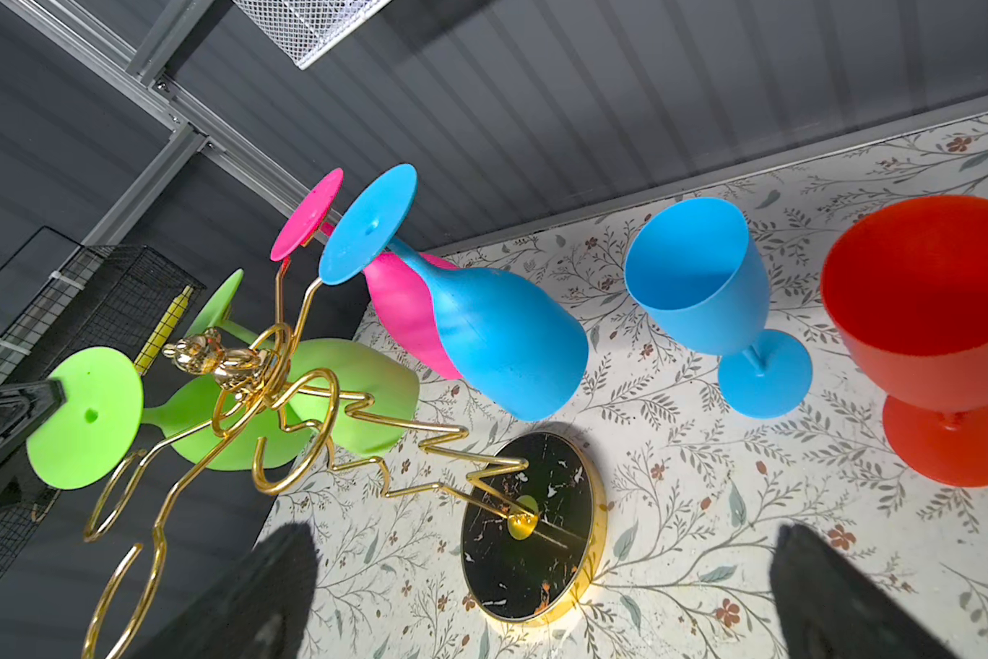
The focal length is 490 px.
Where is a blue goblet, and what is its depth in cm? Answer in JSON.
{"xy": [692, 269], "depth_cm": 36.2}
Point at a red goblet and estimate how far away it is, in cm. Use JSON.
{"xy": [938, 277], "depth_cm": 25.5}
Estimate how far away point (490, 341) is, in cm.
30.1
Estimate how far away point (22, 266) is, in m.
0.611
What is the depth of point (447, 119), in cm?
65.0
